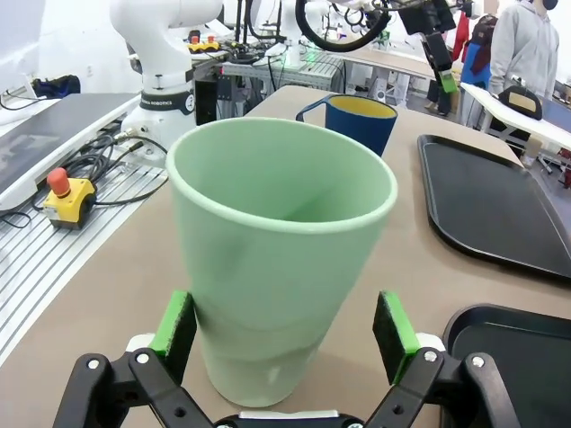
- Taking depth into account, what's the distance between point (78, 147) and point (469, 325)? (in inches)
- I'd say 32.3 inches.
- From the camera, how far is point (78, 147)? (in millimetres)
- Approximately 658 millimetres.
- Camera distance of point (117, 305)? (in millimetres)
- That's 247 millimetres.
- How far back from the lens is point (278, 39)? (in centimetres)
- Roughly 148.4 centimetres.
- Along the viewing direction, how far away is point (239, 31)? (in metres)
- Roughly 1.836 metres.
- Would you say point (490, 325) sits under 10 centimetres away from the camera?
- No
